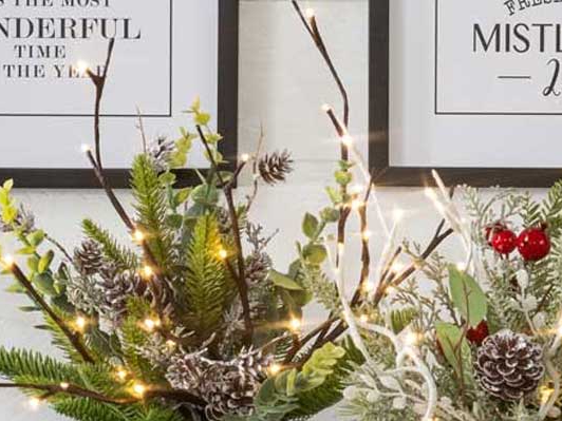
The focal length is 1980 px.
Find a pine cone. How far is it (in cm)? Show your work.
Position in the image: (220, 384)
Endpoints: (167, 371), (257, 391)
Apparent size = sqrt((257 - 167)^2 + (391 - 371)^2) = 92 px
Actual size: about 6.5 cm
Depth = focal length * actual size / apparent size = 1980 * 6.5 / 92 = 139.9 cm
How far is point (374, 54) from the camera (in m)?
1.616
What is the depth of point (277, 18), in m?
1.635
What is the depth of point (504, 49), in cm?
162.3
